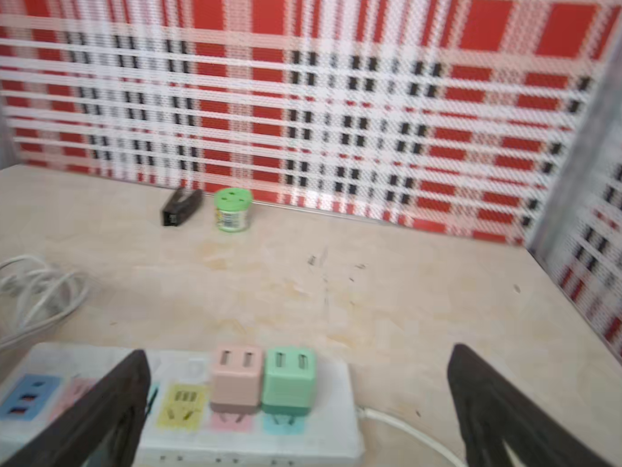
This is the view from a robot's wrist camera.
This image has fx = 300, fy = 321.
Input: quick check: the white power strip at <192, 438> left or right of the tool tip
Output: Left.
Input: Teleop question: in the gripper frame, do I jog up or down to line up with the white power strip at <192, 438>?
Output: Down.
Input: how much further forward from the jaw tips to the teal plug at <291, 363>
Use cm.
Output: 9.3 centimetres.
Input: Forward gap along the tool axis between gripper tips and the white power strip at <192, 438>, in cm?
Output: 6.6 centimetres.
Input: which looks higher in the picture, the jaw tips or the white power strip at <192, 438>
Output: The jaw tips.
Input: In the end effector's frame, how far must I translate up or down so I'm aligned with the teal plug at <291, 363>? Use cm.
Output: Down: 12.9 centimetres.
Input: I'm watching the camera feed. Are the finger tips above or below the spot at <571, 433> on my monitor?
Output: Above.
